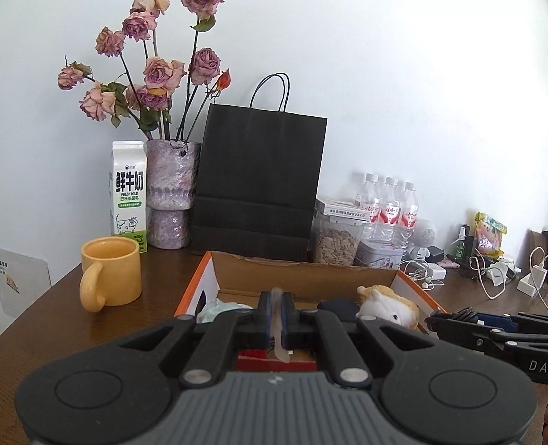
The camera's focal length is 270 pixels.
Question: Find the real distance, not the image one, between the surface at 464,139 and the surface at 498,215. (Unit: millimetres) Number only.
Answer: 349

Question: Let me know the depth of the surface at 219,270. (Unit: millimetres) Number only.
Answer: 413

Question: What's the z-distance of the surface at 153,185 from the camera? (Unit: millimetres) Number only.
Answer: 517

